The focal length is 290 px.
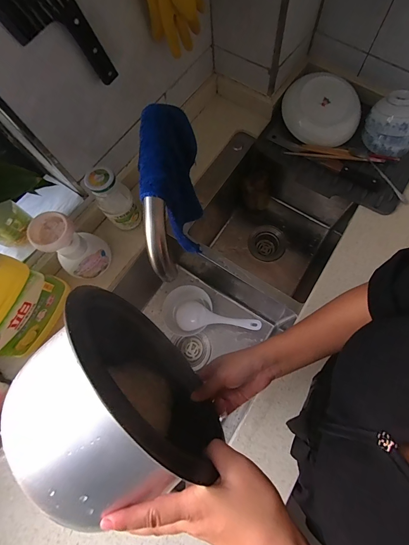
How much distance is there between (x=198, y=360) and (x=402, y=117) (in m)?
0.779

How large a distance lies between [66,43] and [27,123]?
0.394 feet

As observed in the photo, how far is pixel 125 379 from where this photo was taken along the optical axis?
0.431 metres

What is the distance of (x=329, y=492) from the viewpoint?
0.248 m

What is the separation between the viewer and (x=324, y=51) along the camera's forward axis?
2.139 feet

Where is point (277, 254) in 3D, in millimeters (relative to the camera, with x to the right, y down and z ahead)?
(220, -58, 841)

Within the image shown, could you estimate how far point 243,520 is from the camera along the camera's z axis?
0.816ft

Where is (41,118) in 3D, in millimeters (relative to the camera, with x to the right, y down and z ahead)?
(-229, -223, 420)

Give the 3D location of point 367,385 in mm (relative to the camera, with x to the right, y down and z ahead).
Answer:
(149, 101, 260)

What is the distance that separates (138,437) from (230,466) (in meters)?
0.098

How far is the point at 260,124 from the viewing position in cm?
68.8

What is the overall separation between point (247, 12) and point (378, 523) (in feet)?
2.574

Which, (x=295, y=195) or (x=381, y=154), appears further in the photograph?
(x=295, y=195)

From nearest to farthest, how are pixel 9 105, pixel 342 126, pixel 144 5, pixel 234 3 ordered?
1. pixel 9 105
2. pixel 144 5
3. pixel 234 3
4. pixel 342 126

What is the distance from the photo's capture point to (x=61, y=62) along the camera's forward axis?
0.392 metres

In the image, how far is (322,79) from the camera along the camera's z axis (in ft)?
2.068

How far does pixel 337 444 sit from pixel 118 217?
50.1 cm

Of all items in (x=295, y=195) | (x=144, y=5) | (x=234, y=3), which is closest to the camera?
(x=144, y=5)

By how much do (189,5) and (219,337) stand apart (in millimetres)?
695

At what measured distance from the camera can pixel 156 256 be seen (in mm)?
323

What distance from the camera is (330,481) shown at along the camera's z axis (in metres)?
0.250

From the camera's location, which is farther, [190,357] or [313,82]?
[190,357]

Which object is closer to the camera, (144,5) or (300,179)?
(144,5)
